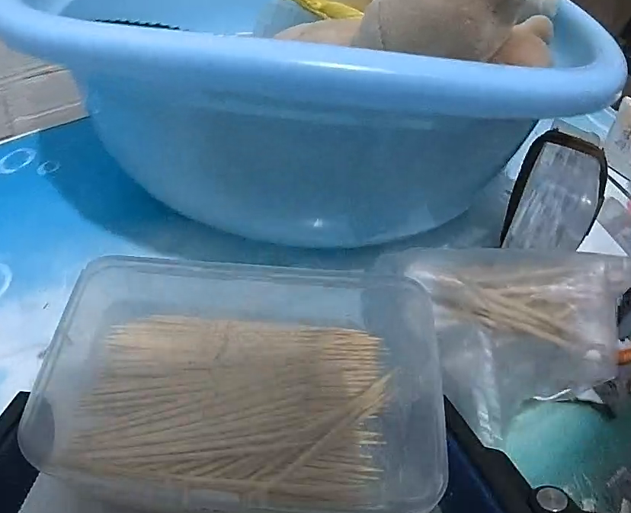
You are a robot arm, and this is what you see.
Query: I'm trying to tell which is farther from the camera, the spot at pixel (268, 411) or the spot at pixel (171, 258).
A: the spot at pixel (171, 258)
B: the spot at pixel (268, 411)
Result: A
Query: dist the spot at pixel (216, 20) to the spot at pixel (268, 411)?
A: 239 mm
B: 166 mm
Result: A
Query: How far is it from the spot at pixel (405, 334) over to the spot at pixel (417, 238)?
A: 183 mm
B: 368 mm
C: 91 mm
D: 741 mm
Result: C
Query: Need depth of the spot at pixel (418, 170) from the camera.
A: 129 mm
B: 262 mm
Result: A
Query: I'd like the distance from the camera to the spot at pixel (405, 334).
A: 105 mm
B: 74 mm
C: 53 mm
Result: A
